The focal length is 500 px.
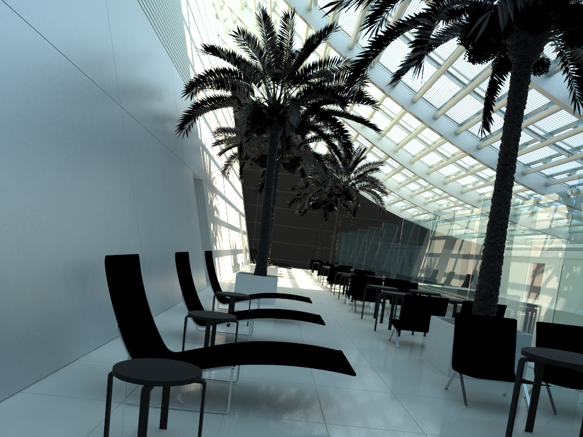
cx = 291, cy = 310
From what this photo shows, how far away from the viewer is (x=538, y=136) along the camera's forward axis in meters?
15.0

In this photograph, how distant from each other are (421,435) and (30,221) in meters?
3.83

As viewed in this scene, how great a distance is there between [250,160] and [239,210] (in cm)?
1577

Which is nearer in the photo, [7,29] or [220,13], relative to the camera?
[7,29]

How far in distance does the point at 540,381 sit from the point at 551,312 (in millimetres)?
3296

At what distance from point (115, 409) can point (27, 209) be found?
78.4 inches

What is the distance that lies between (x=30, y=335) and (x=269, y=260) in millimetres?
14092

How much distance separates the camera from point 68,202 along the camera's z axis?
17.2 ft

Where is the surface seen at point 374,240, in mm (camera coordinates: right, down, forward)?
(3387, -2861, 20159)

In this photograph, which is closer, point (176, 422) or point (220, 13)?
point (176, 422)

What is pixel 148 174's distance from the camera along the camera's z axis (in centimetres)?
884

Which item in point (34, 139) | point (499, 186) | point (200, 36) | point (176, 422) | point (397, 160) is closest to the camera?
point (176, 422)

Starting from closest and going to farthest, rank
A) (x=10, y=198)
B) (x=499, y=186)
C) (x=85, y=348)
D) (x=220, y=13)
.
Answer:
(x=10, y=198), (x=85, y=348), (x=499, y=186), (x=220, y=13)

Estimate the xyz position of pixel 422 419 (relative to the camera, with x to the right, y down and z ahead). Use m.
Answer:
(1.17, 0.97, 4.43)

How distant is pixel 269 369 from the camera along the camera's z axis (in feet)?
18.4

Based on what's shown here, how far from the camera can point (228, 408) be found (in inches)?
155

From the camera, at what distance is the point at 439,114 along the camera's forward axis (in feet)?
55.9

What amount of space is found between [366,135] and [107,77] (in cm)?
1830

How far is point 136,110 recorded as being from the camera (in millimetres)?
8447

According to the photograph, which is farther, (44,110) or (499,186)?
(499,186)

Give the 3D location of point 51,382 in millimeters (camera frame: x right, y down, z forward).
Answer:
(-2059, 612, 4259)

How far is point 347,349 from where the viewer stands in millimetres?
7342

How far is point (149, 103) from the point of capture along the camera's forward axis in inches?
373
